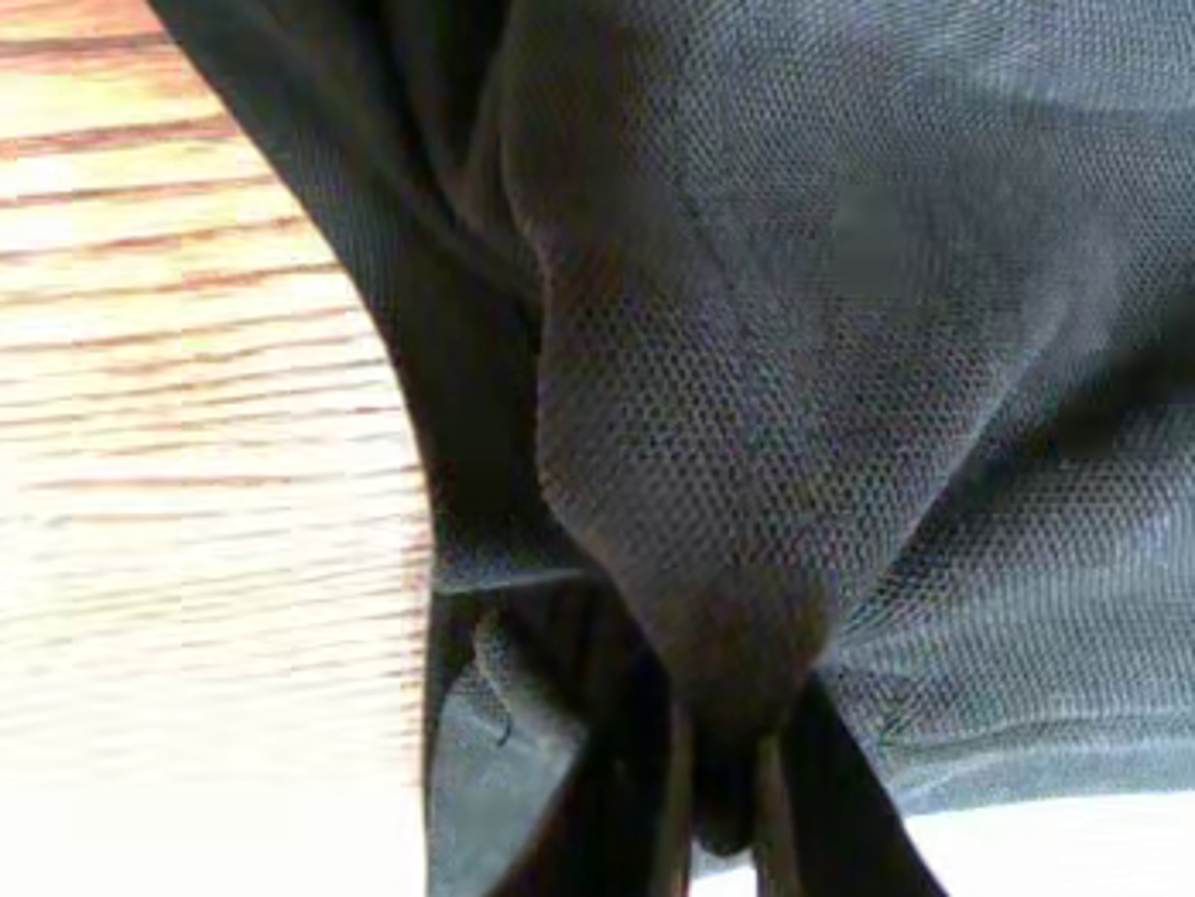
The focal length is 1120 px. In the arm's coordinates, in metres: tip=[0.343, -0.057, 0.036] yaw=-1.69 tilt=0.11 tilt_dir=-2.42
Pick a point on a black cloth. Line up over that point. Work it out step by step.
Black cloth: at (1039, 135)
Where the gripper would land: (697, 410)
Gap right in the image ~ 0.036 m
Gap up in the image ~ 0.036 m
Image right, in the arm's axes = (cos(yaw), sin(yaw)) = (cos(-1.69), sin(-1.69)) = (-0.119, -0.993)
Image up, in the arm's axes = (-sin(yaw), cos(yaw)) = (0.993, -0.119)
Move = gap right * image right + gap up * image up = 0.036 * (-0.119, -0.993) + 0.036 * (0.993, -0.119) = (0.031, -0.040) m
Target = tip + move = (0.343, -0.057) + (0.031, -0.040) = (0.374, -0.097) m
Length of the move = sqrt(0.031**2 + (-0.040)**2) = 0.051 m
Lined up before the move (within 0.02 m)? 0.051 >= 0.02, so no
